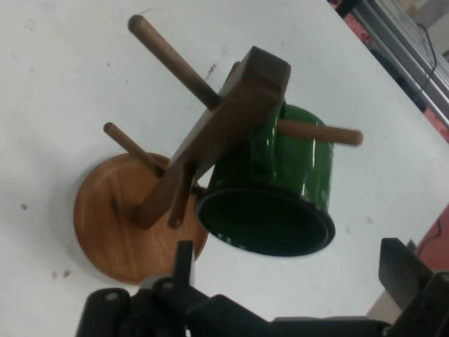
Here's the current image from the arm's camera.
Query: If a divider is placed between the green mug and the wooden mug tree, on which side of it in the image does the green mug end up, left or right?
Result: right
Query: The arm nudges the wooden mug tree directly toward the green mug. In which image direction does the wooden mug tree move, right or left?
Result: right
